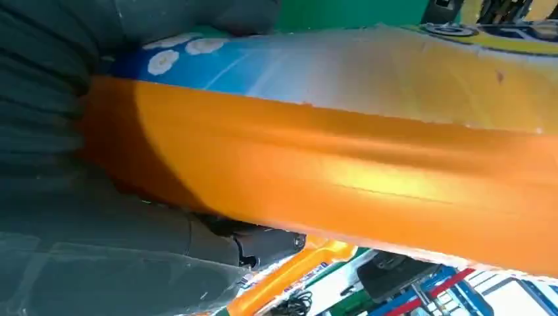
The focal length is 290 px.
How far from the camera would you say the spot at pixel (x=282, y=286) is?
455 mm.

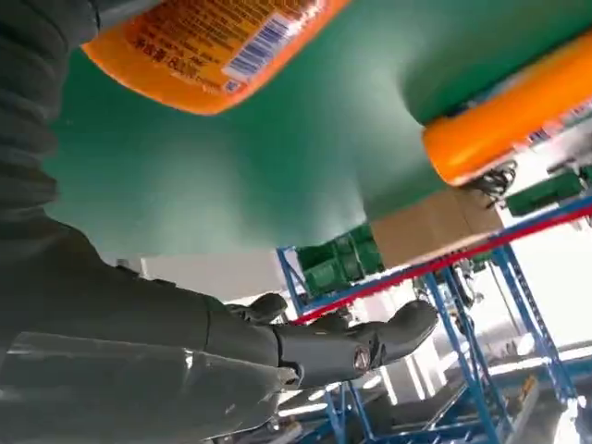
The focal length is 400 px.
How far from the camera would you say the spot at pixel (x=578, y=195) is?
2139 mm.

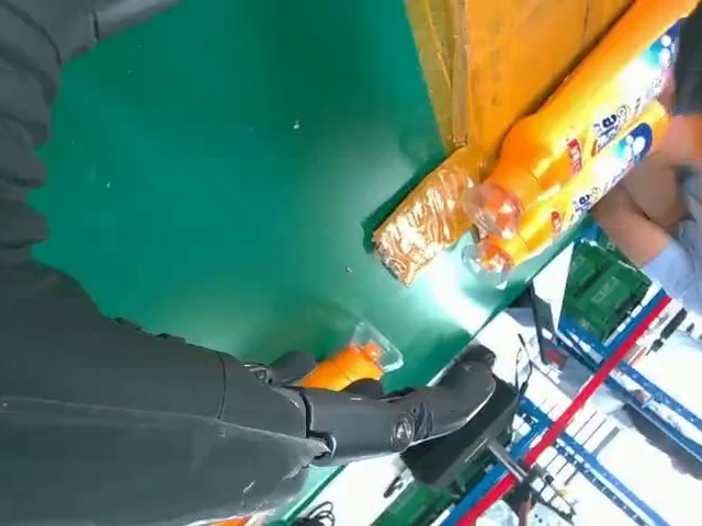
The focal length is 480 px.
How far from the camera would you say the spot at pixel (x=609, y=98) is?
422 mm.

